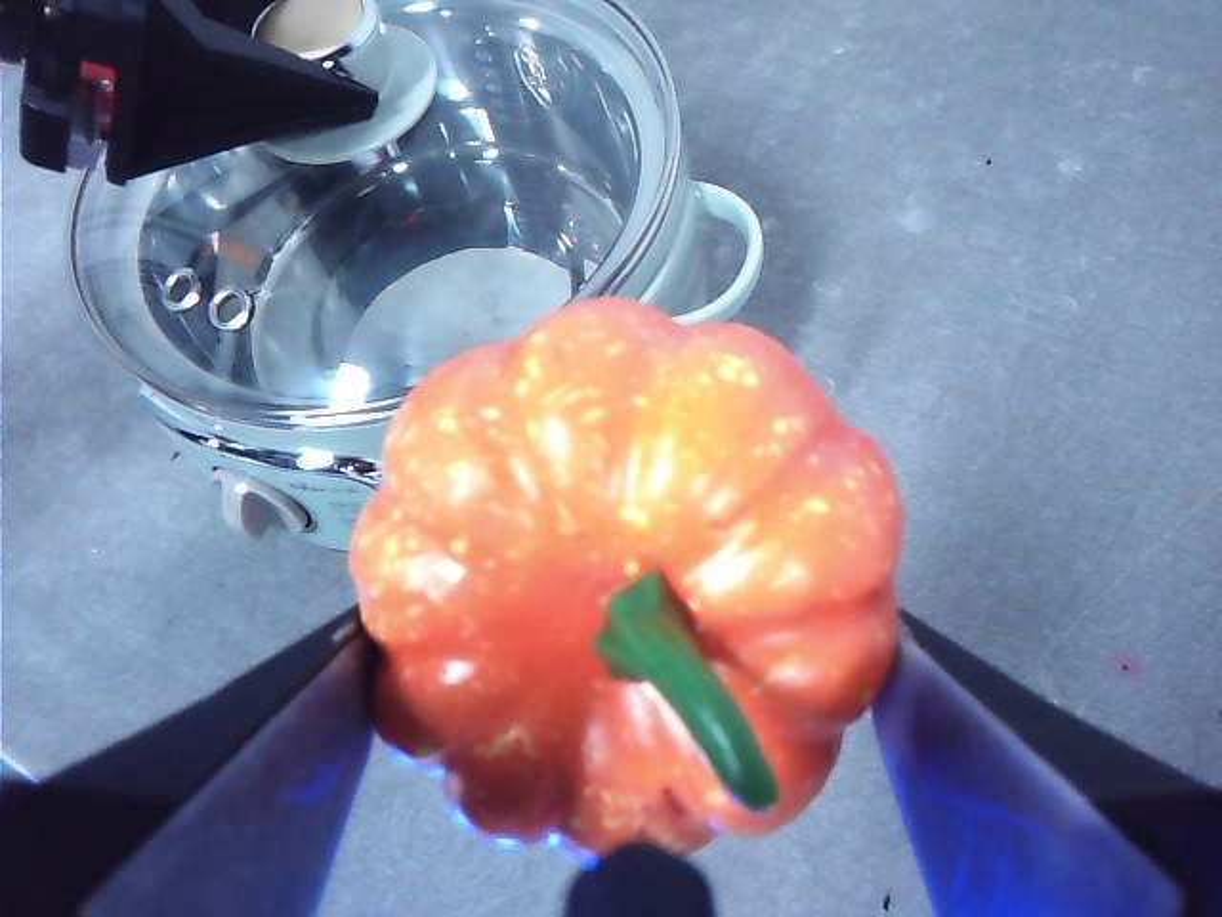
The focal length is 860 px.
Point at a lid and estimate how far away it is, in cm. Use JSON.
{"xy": [281, 285], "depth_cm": 42.9}
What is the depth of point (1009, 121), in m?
0.488
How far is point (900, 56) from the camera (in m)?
0.523
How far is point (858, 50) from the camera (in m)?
0.531
